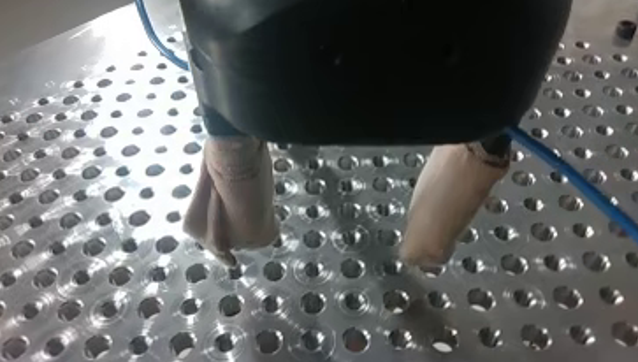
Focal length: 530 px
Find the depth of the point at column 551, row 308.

177 millimetres

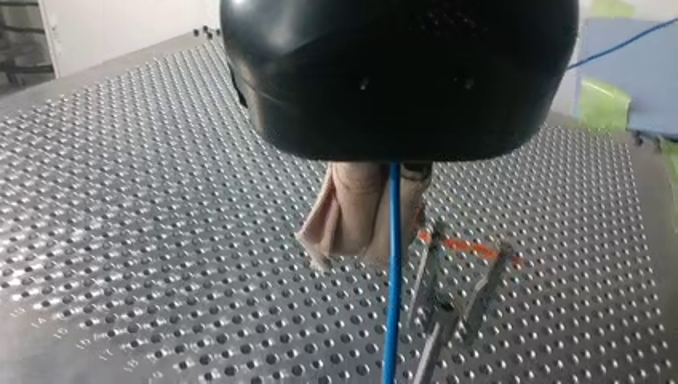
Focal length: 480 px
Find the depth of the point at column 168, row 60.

785 millimetres

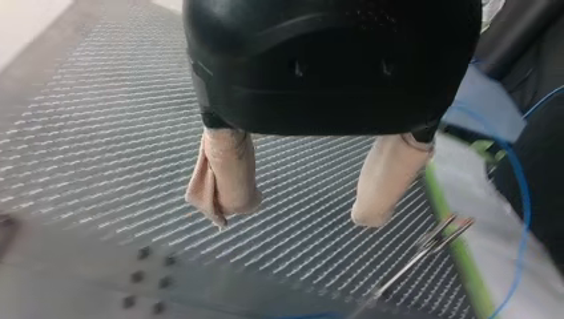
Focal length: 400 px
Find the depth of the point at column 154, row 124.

630 millimetres

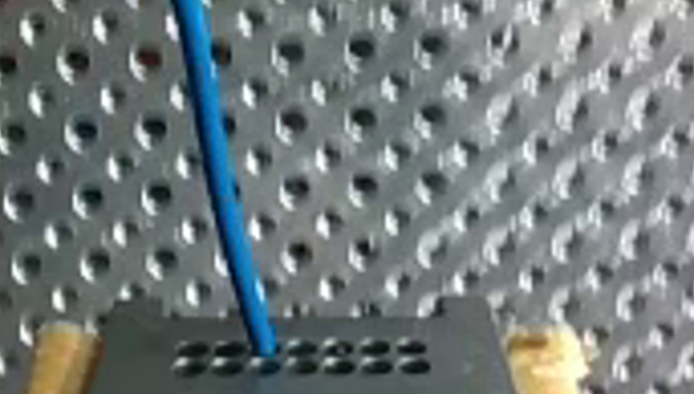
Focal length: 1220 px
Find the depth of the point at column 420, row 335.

105 millimetres

